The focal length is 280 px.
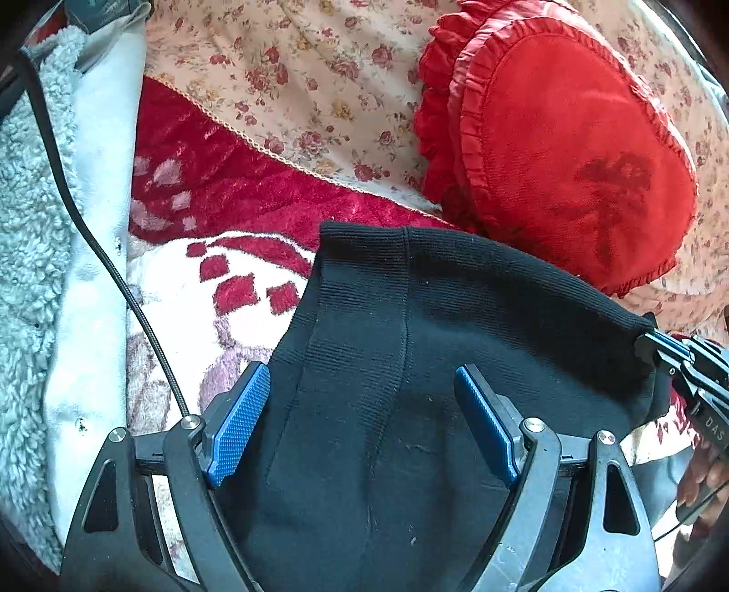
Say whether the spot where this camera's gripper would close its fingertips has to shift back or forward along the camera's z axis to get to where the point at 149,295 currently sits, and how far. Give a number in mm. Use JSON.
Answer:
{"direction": "forward", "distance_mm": 21}

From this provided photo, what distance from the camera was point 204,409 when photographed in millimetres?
125

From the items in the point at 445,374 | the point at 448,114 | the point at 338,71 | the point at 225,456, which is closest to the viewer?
the point at 225,456

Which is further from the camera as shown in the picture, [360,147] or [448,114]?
[360,147]

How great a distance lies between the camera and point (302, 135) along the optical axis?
0.934 feet

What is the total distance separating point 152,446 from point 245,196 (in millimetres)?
202

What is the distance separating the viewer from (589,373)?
0.136 meters

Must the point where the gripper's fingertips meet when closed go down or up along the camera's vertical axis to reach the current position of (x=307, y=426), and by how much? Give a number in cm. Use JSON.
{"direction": "down", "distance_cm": 2.2}

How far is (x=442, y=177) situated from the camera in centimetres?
25.3

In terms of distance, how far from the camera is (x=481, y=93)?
0.164 meters

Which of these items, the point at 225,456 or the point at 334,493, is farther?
the point at 334,493

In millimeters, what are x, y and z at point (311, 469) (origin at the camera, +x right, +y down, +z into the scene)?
(-21, 74, 104)

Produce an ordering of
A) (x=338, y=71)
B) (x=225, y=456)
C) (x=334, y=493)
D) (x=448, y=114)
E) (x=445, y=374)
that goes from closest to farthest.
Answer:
(x=225, y=456) < (x=334, y=493) < (x=445, y=374) < (x=448, y=114) < (x=338, y=71)

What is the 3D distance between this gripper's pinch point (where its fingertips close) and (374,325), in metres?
0.024

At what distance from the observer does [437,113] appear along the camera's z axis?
8.65 inches

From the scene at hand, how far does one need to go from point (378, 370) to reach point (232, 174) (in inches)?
8.08

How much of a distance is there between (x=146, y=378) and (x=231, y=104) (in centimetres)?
28.9

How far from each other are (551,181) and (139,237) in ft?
1.129

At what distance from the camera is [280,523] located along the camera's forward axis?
8.9 centimetres

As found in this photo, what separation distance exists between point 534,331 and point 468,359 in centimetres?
4.7

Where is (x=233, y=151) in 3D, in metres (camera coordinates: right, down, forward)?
(-0.117, -0.135, 0.212)

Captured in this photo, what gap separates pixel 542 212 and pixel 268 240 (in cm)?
23.8

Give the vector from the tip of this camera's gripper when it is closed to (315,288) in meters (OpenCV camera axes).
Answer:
(-0.025, -0.040, 0.021)

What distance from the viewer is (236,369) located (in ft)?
0.463

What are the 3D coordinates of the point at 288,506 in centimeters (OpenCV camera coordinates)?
(-3.1, 9.0, 9.4)

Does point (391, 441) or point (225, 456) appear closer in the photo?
point (225, 456)

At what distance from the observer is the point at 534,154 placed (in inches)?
7.00
